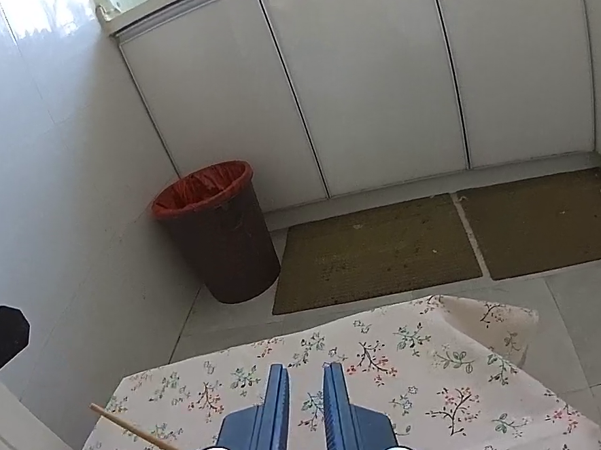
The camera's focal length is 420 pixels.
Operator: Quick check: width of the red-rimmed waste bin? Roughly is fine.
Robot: 22 centimeters
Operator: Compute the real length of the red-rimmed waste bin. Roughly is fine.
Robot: 37 centimeters
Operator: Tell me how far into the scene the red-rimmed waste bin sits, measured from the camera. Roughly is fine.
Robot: 90 centimeters
